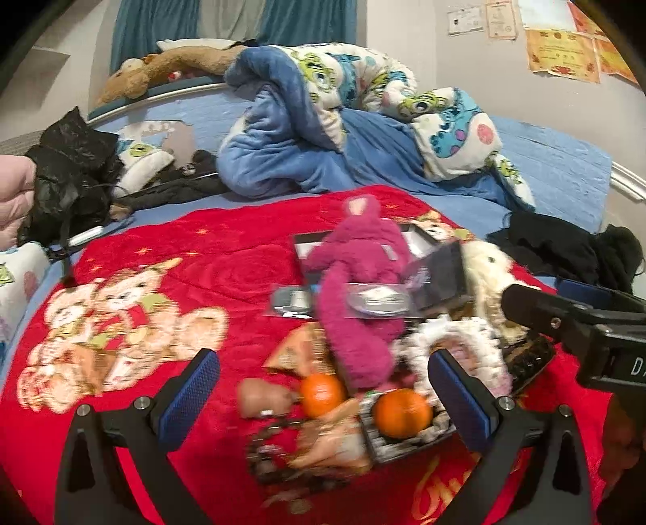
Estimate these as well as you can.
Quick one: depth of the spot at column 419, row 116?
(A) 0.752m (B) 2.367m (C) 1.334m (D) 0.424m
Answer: (A)
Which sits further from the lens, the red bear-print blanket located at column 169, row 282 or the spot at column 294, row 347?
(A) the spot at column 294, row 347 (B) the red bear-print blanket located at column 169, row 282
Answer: (B)
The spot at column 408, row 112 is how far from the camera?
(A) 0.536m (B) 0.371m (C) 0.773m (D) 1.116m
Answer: (C)
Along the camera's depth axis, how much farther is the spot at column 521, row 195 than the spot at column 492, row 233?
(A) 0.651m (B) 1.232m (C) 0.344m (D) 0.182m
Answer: (D)
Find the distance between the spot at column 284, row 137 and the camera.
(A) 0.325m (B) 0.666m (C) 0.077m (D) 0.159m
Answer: (B)
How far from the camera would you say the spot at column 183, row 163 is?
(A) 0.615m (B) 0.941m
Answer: (B)
